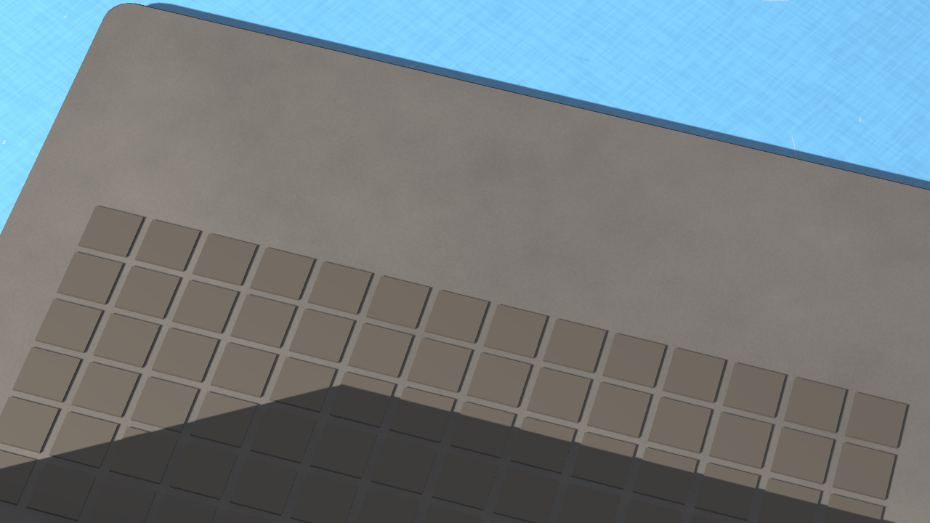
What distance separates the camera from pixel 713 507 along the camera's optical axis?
855 millimetres

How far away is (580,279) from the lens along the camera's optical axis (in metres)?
0.905

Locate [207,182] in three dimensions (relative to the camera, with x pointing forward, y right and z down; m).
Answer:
(0.924, -0.083, -0.025)

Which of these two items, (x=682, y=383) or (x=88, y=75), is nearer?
(x=682, y=383)

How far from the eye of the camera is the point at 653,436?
34.23 inches

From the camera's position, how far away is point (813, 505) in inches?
33.72

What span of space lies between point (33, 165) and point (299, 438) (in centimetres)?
13.8

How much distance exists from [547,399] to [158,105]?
6.68 inches

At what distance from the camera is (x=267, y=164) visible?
0.929 meters

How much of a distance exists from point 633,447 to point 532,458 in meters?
0.031

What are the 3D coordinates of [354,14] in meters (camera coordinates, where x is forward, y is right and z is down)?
(0.983, -0.038, -0.085)

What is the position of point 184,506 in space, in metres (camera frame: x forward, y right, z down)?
(0.851, -0.083, 0.073)

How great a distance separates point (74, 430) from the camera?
86.6 cm

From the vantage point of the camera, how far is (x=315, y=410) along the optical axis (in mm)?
873

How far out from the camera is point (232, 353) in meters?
0.884

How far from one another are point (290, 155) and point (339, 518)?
0.138 meters

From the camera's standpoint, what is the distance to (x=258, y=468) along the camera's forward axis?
0.860 metres

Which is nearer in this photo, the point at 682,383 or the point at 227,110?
the point at 682,383

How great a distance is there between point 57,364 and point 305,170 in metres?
0.107

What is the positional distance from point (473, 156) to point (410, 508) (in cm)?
13.5
